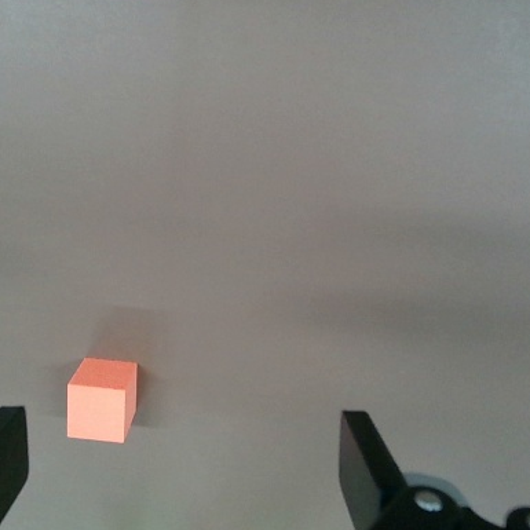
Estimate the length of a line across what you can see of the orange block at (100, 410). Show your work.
True span: about 8.5 cm
Endpoints: (97, 441), (105, 359)
Apparent span = sqrt((105 - 97)^2 + (441 - 359)^2) = 82 px
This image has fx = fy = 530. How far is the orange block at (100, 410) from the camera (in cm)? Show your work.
Depth = focal length * true span / apparent span = 530 * 8.5 / 82 = 54.9 cm
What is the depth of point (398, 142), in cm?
52.2
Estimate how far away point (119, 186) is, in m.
0.545
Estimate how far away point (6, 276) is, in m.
0.577
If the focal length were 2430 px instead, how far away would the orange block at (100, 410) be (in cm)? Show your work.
Depth = focal length * true span / apparent span = 2430 * 8.5 / 82 = 251.9 cm
